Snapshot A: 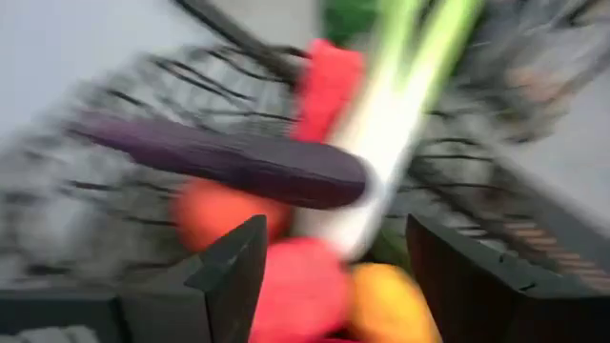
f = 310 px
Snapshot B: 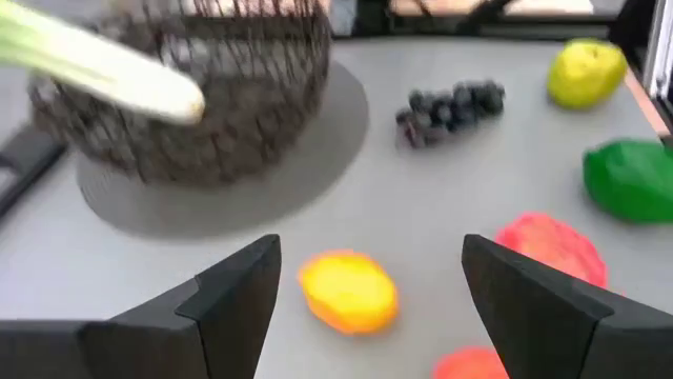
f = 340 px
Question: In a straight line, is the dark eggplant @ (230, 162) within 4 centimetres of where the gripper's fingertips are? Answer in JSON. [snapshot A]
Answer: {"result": false}

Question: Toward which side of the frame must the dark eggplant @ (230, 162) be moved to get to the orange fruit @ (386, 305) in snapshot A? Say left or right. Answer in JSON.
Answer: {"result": "right"}

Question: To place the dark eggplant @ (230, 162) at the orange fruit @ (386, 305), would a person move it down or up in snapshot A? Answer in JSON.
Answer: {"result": "down"}

